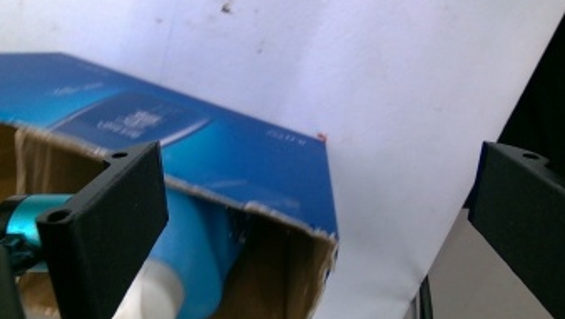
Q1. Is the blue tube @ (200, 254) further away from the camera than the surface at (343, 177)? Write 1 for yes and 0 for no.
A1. 0

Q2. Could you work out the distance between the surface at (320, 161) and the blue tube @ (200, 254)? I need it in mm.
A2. Approximately 121 millimeters.

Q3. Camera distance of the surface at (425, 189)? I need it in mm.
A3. Around 334 millimeters.

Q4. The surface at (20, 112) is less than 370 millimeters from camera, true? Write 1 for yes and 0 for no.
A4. 1

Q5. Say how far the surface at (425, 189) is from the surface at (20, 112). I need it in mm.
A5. Close to 307 millimeters.

